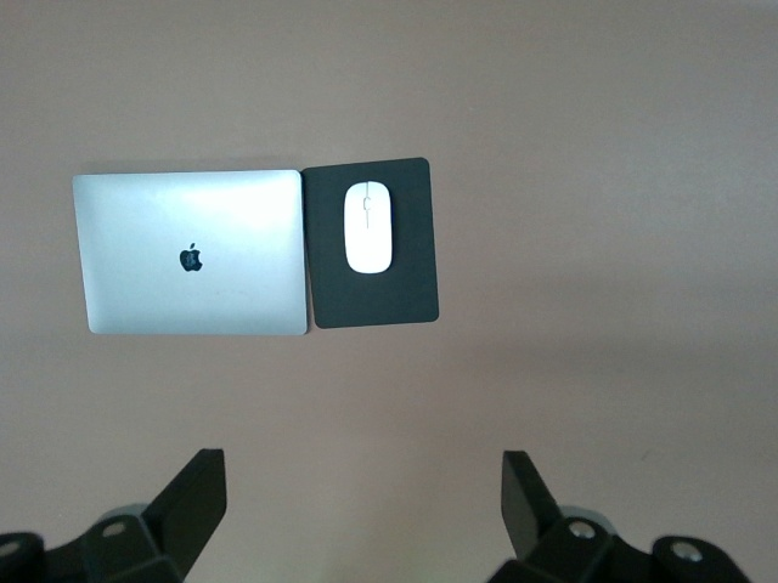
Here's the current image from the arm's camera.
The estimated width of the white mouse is 59mm.
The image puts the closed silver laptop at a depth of 610mm.
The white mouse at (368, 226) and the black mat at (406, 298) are 105mm apart.
